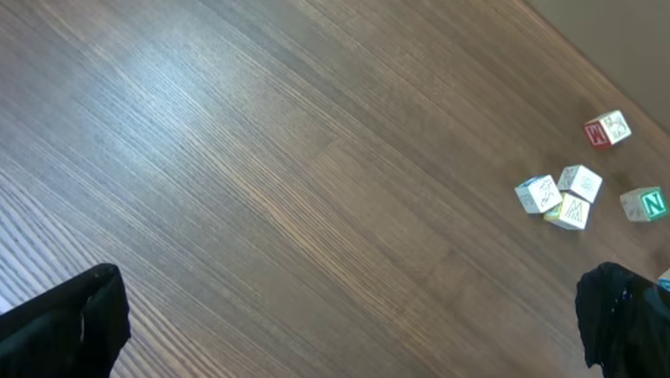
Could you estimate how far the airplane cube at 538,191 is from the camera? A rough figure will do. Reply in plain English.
The airplane cube at 538,191 is at a depth of 49 cm.
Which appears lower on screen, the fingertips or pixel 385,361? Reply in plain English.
In the 2D image, pixel 385,361 appears lower than the fingertips.
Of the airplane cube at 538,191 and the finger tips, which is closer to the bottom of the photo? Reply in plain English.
The finger tips are closer to the bottom edge than the airplane cube at 538,191.
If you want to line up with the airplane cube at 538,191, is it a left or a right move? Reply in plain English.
To line up with the airplane cube at 538,191, the gripper must shift right.
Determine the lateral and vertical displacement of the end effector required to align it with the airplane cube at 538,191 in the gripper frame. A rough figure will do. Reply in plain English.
In the gripper frame, pointing the fingers straight at the airplane cube at 538,191 calls for a shift of 18 cm right and 21 cm down.
